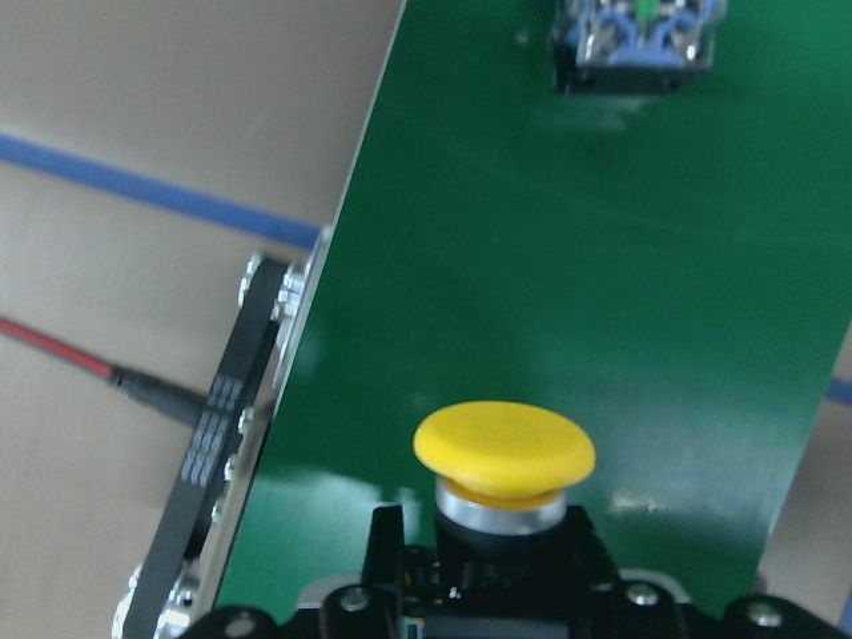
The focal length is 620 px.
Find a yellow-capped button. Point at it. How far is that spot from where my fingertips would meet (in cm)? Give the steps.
Where the fingertips would meet: at (477, 543), depth ≈ 16.0 cm
Yellow-capped button: at (507, 451), depth ≈ 11.4 cm
Ahead = object depth − fingertip depth = 11.4 − 16.0 = -4.6 cm
Right of the fingertips ≈ 0.2 cm
Down from the fingertips ≈ -3.3 cm
Total distance = √(ahead² + right² + down²) = √((-4.6)² + 0.2² + (-3.3)²) = 5.7 cm
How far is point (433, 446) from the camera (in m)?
0.122
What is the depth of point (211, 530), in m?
0.192
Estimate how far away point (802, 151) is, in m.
0.174
